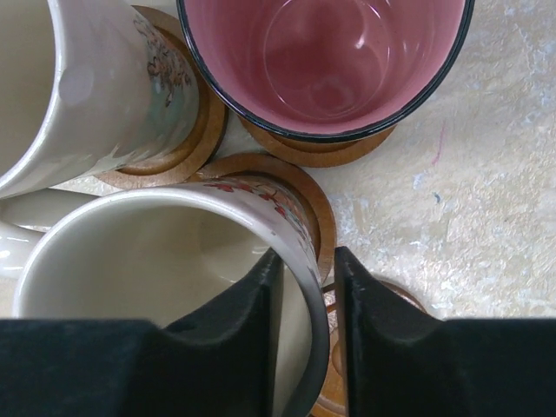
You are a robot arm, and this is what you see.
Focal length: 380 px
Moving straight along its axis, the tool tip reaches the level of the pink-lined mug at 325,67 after 0.126 metres.
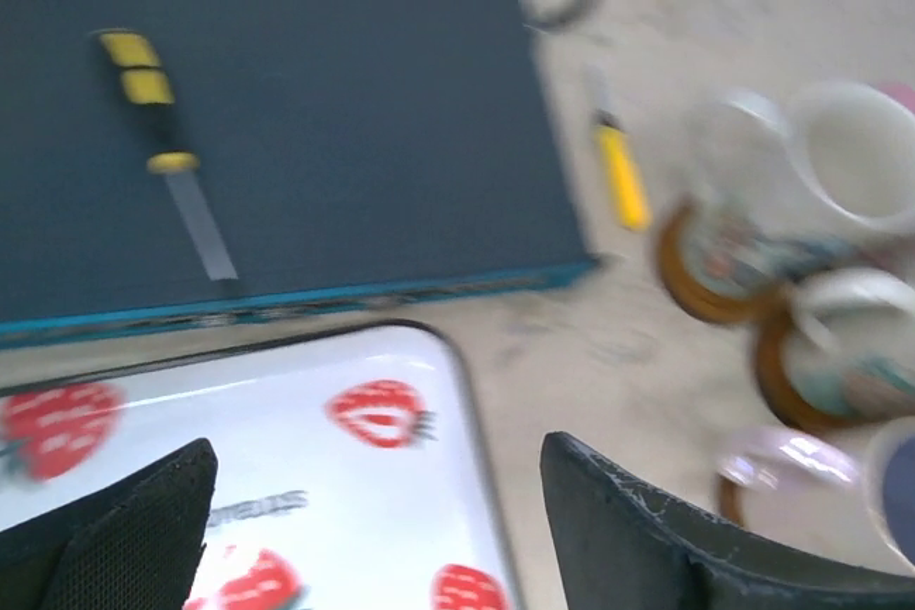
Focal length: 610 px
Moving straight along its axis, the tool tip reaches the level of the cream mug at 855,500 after 0.070 metres.
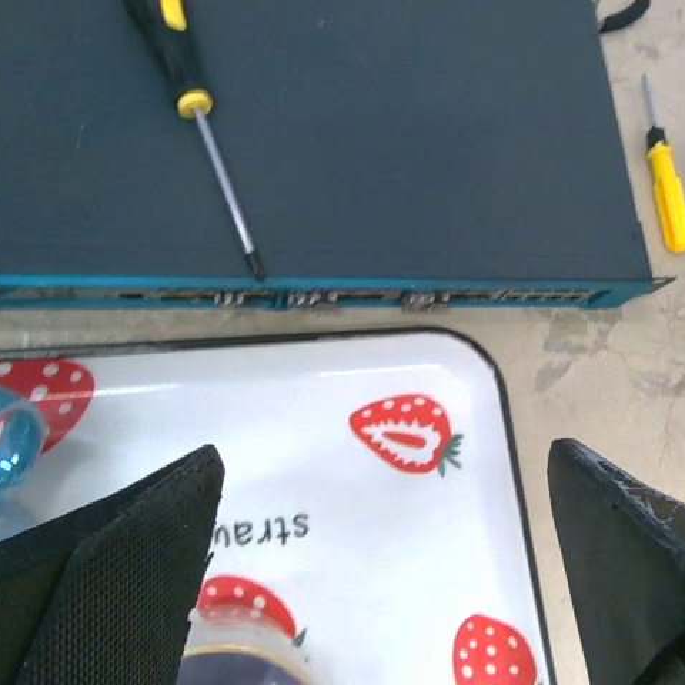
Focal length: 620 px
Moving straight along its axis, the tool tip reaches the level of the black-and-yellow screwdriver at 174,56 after 0.249 metres.
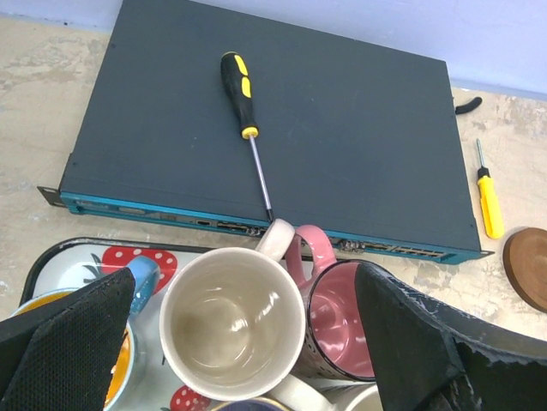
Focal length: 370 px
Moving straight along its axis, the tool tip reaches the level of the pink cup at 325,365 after 0.011 metres.
